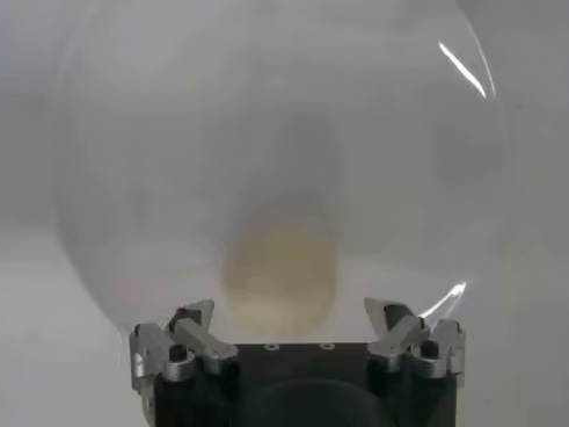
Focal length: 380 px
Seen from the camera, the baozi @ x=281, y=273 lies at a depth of 0.276 m.
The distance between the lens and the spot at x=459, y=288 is 0.305 m.
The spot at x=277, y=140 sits 0.268 m from the camera.
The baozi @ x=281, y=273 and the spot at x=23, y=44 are 0.224 m apart.
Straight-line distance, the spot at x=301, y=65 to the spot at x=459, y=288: 0.209 m.
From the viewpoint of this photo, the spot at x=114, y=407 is 0.259 m away.
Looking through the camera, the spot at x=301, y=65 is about 0.266 m away.
